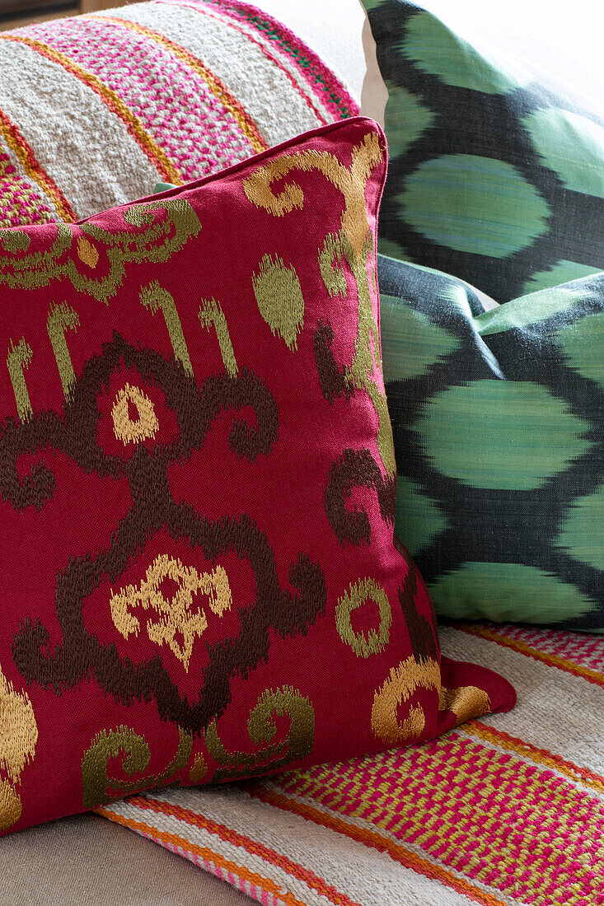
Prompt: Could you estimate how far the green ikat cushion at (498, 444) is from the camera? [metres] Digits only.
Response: 0.983

